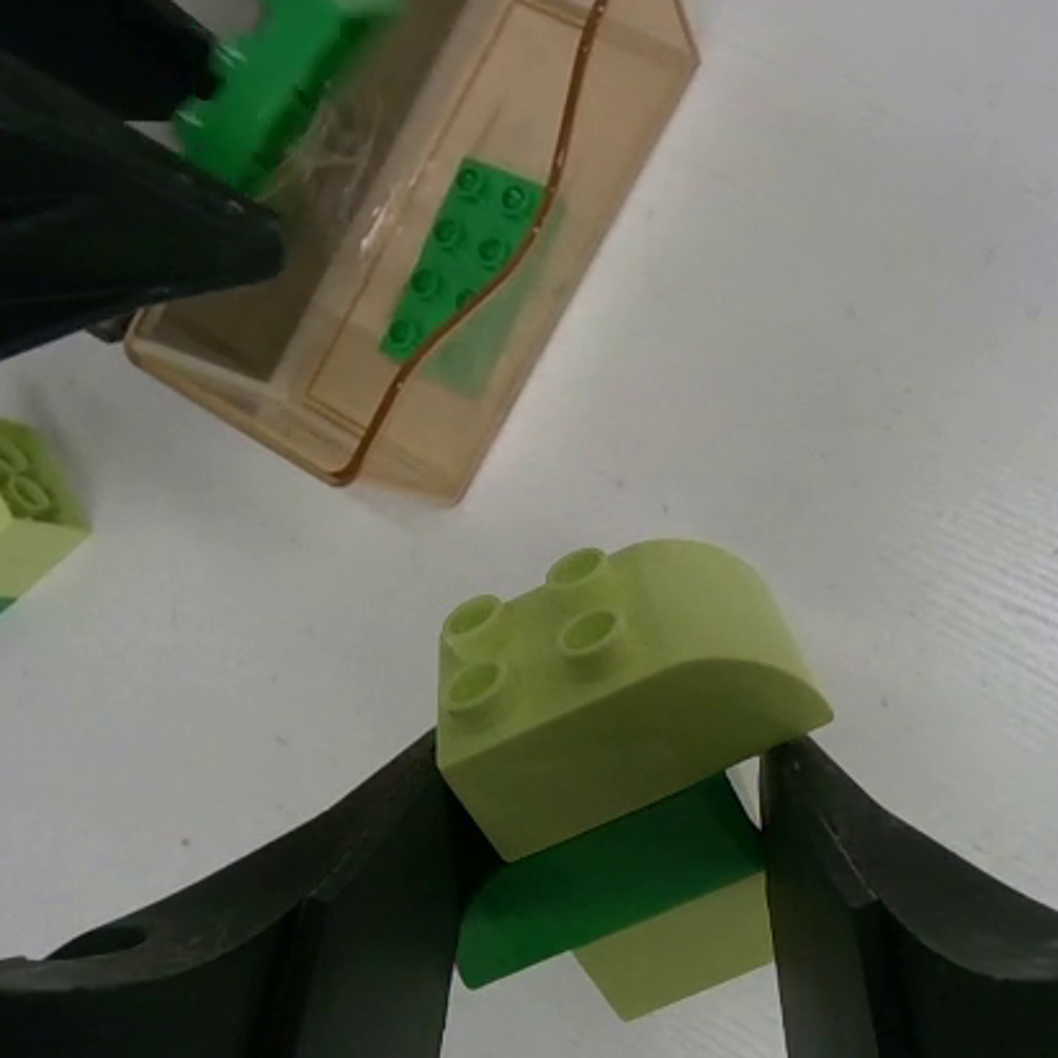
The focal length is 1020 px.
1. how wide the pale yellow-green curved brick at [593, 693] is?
I'd put it at 1.9 in.
